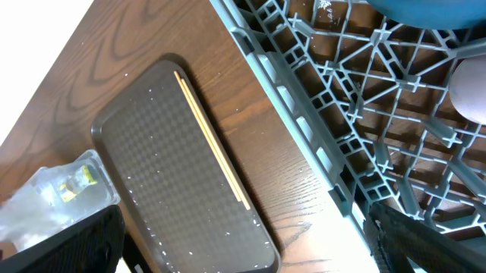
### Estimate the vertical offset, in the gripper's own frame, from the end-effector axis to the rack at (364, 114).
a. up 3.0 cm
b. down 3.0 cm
b

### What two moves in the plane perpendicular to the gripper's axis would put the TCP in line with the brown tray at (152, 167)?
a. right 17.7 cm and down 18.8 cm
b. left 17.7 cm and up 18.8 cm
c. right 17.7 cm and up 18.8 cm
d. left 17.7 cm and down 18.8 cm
d

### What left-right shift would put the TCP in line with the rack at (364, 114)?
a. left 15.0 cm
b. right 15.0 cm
b

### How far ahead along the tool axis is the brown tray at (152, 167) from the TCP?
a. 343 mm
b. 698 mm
a

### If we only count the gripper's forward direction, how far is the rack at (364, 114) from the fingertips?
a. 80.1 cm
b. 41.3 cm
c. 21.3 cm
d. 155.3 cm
c

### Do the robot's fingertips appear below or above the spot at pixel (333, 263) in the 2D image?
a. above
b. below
a

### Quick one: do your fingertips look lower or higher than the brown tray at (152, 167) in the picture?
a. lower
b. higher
a

